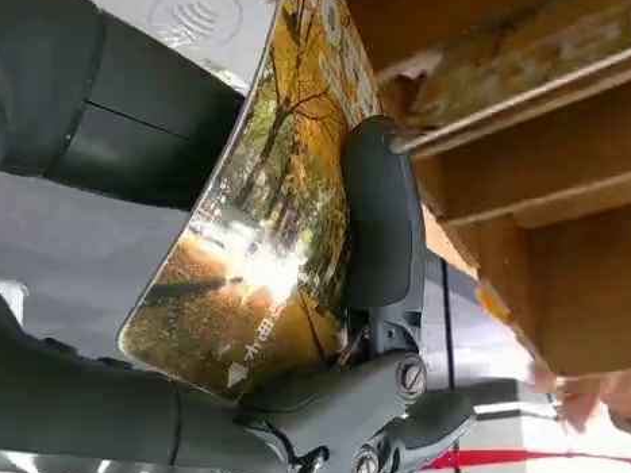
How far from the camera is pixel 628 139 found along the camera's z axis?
0.152 metres

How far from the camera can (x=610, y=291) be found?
8.36 inches

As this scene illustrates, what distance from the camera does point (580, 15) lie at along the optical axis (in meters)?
0.104

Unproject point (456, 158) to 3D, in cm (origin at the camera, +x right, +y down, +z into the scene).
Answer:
(4.6, -2.5, 19.0)

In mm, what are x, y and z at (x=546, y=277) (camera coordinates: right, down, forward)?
(94, 17, 231)

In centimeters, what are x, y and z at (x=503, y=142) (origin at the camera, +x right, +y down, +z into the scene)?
(5.9, -2.9, 18.1)

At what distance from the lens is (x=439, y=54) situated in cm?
14.0

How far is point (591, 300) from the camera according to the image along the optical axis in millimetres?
216

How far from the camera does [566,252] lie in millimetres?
229

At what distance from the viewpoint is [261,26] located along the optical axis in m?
0.208

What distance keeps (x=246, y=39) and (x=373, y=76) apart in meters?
0.082

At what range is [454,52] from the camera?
13.4 cm

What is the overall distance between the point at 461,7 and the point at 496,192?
5.7cm

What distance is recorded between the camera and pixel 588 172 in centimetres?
15.6

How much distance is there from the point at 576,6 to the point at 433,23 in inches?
1.56
